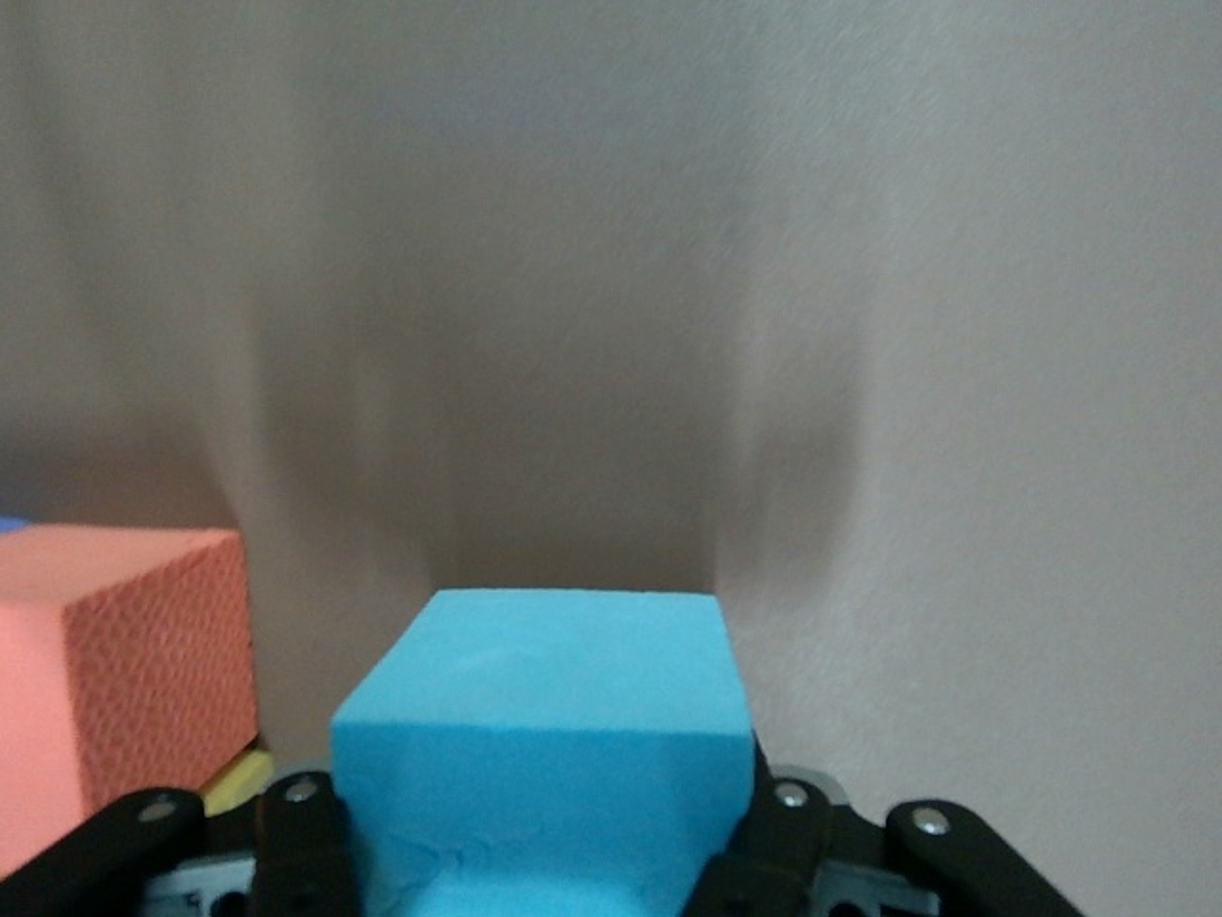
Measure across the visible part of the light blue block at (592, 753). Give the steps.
True size ≈ 6.1 cm
Endpoints: (333, 753), (753, 753)
Size in the image = 753 - 333 = 420 px
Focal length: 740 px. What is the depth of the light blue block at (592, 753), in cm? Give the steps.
Depth = focal length * true size / size in the image = 740 * 6.1 / 420 = 10.7 cm
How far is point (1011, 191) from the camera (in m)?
0.160
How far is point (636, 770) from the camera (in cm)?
10.5
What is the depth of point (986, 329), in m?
0.166
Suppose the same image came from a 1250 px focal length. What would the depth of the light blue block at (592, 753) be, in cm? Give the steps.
Depth = focal length * true size / size in the image = 1250 * 6.1 / 420 = 18.2 cm
